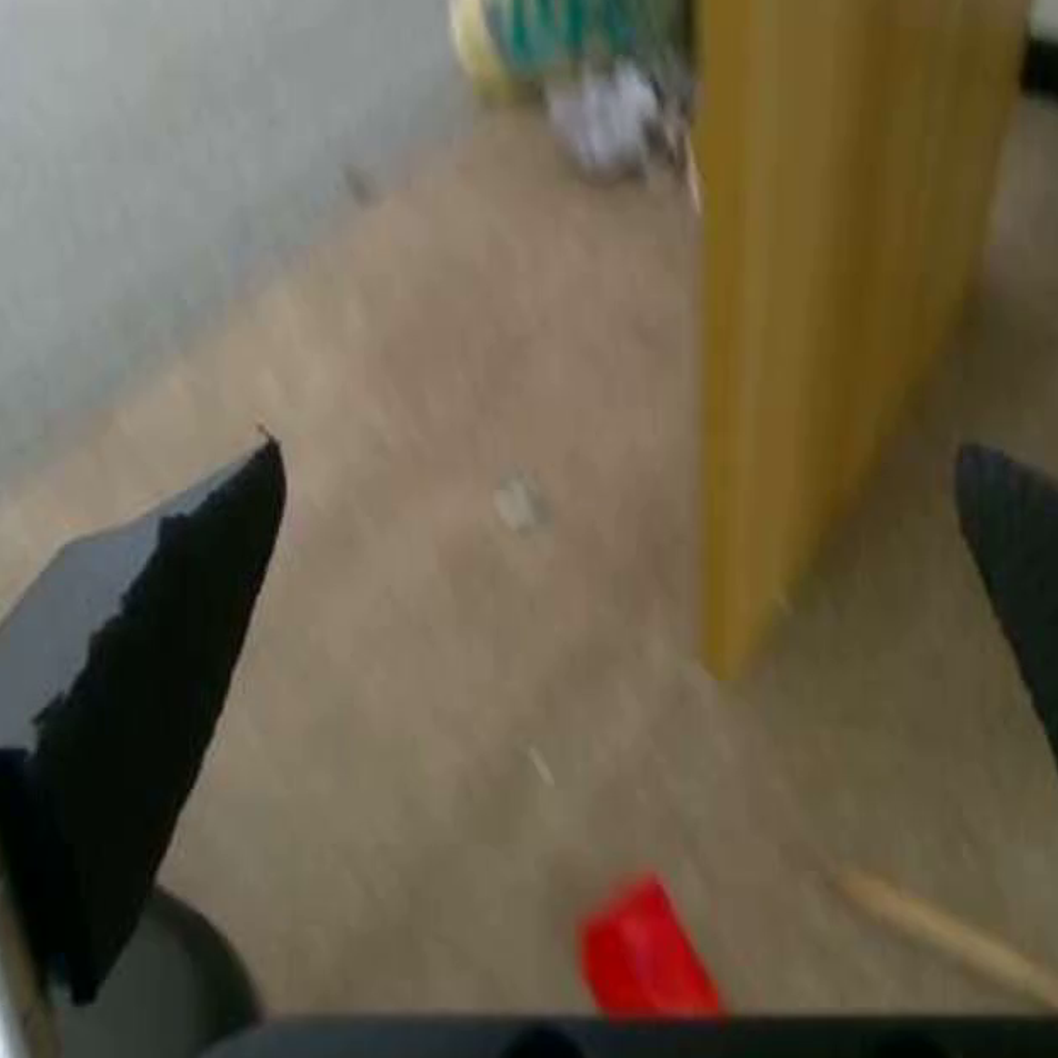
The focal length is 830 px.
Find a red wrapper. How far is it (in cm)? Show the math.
Pixel: (648, 943)
Edge pixels: (590, 992), (691, 940)
Span in the image = √((691 − 590)² + (992 − 940)²) = 114 px
Actual span ≈ 5.7 cm
Depth = focal length × actual span / span in the image = 830 × 5.7 / 114 = 41.5 cm
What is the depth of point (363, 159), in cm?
105.9
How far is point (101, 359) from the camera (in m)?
0.883
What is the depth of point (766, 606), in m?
0.535
